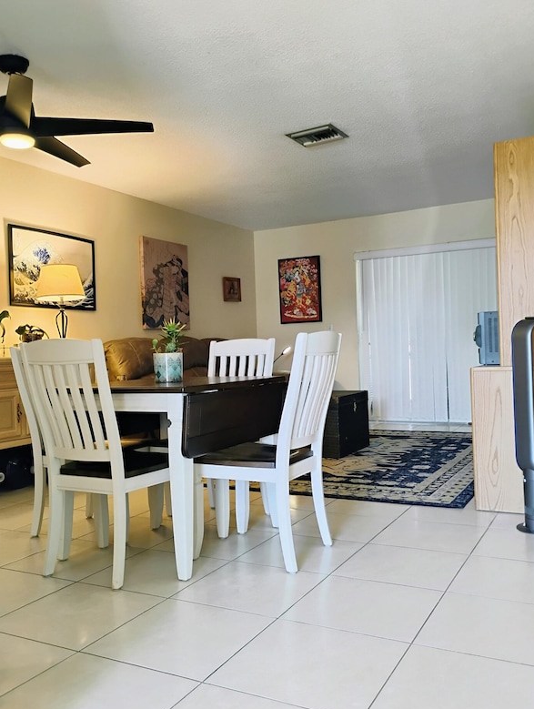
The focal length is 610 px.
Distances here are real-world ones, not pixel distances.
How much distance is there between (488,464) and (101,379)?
2.06 metres

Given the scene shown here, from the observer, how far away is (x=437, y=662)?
1637 millimetres

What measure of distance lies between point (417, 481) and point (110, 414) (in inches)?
91.7

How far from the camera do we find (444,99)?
12.3ft

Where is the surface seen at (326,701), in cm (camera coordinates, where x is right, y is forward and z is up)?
(14, 147, -84)

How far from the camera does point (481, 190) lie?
19.9 ft

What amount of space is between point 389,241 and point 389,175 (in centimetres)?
165

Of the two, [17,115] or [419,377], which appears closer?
[17,115]

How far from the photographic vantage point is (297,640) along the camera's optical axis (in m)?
1.79

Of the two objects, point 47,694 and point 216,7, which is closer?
point 47,694

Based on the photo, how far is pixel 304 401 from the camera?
8.24 feet

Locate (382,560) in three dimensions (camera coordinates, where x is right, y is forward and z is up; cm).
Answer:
(47, 248, -84)

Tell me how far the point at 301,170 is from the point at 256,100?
61.2 inches

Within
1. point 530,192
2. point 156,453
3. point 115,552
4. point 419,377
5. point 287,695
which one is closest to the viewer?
point 287,695

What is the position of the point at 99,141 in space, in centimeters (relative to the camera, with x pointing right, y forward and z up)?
(-118, 426, 150)

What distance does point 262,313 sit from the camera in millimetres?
7854

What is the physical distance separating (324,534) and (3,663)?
1391mm

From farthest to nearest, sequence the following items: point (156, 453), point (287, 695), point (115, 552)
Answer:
point (156, 453), point (115, 552), point (287, 695)

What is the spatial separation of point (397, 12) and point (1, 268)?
316 centimetres

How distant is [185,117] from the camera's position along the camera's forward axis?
3.88 meters

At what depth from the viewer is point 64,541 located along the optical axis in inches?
101

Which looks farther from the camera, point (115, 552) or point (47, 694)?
point (115, 552)

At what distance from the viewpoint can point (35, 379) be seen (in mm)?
2392
